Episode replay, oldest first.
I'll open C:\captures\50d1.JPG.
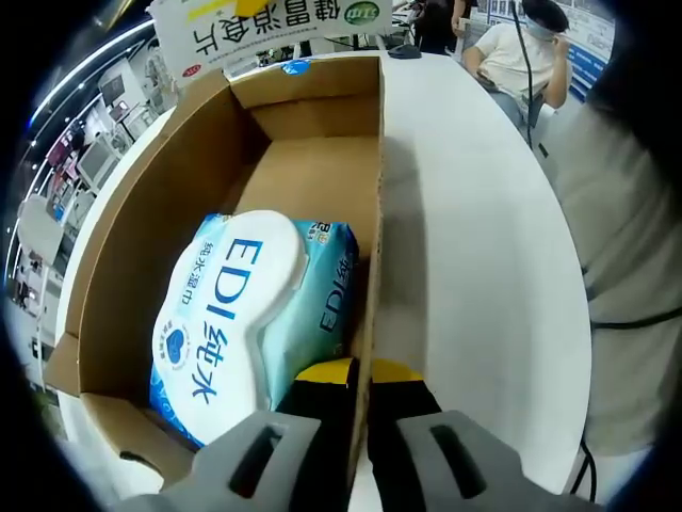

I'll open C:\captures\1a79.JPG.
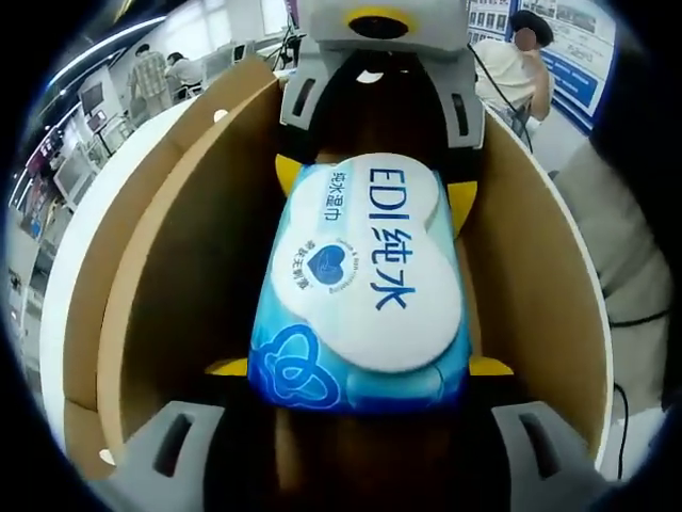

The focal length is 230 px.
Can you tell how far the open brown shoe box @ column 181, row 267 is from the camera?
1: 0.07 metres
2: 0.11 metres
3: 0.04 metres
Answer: 1
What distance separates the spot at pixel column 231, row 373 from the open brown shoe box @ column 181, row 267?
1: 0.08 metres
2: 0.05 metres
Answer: 2
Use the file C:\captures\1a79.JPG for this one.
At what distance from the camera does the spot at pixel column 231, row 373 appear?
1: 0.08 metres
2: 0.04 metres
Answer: 1
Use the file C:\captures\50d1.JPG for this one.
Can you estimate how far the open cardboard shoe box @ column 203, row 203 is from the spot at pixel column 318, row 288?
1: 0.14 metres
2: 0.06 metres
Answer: 1
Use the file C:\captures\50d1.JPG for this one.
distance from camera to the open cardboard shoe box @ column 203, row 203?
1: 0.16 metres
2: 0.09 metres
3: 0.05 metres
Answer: 1
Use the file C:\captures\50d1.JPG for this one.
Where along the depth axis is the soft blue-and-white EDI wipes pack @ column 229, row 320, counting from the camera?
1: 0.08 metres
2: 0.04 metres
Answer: 1
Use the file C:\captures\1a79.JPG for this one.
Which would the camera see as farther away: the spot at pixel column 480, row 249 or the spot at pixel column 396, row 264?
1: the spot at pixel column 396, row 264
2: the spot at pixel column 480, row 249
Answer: 2
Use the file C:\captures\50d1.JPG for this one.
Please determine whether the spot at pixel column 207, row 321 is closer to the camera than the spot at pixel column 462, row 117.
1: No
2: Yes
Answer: 2
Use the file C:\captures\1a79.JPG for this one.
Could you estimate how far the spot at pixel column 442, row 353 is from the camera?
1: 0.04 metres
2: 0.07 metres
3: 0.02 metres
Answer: 2
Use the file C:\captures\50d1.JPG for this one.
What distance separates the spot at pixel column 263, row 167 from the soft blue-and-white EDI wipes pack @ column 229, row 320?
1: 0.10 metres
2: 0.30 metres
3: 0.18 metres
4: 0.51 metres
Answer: 3
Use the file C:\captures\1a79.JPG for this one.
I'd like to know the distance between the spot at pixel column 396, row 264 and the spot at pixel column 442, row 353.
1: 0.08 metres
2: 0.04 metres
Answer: 2
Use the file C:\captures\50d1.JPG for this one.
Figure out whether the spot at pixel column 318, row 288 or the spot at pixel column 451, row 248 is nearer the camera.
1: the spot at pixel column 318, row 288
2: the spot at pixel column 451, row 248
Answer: 1
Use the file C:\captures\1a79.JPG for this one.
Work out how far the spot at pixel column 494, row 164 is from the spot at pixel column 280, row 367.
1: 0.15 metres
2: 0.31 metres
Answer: 1
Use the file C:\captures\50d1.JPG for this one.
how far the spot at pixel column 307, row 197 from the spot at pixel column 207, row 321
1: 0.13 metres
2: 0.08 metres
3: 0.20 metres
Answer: 1
